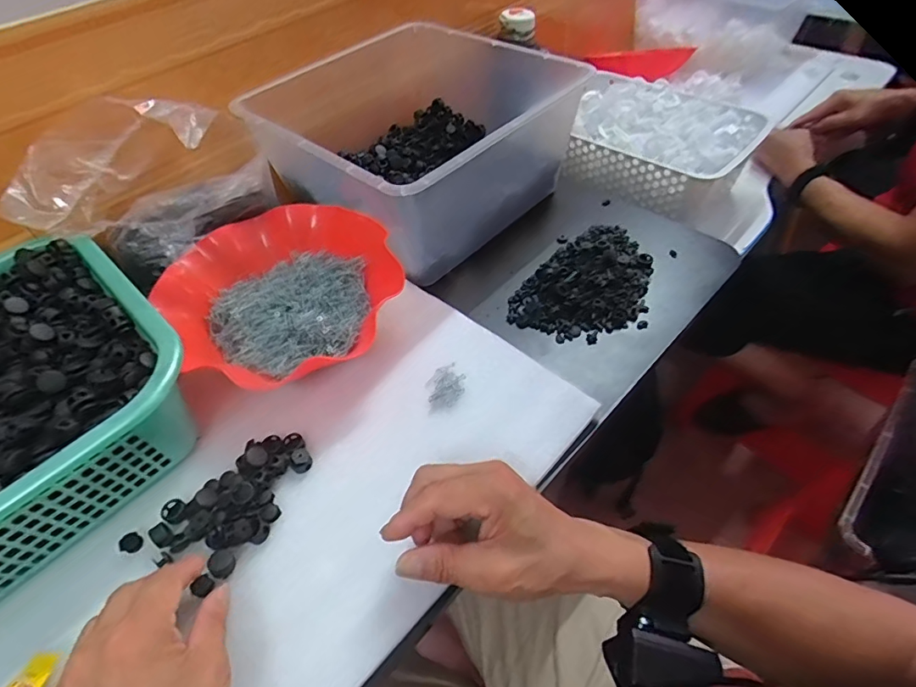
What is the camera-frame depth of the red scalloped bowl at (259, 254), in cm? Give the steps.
Edge pixels: (161, 316), (387, 230)
Physical span across the view ≈ 23.7 cm
Apparent span = √((387 - 161)² + (316 - 230)²) = 242 px
Focal length ≈ 480 px
Distance = focal length × physical span / apparent span = 480 × 23.7 / 242 = 47.0 cm
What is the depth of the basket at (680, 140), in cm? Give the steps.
Edge pixels: (577, 109), (747, 161)
Physical span across the view ≈ 26.4 cm
Apparent span = √((747 - 577)² + (161 - 109)²) = 178 px
Distance = focal length × physical span / apparent span = 480 × 26.4 / 178 = 71.2 cm
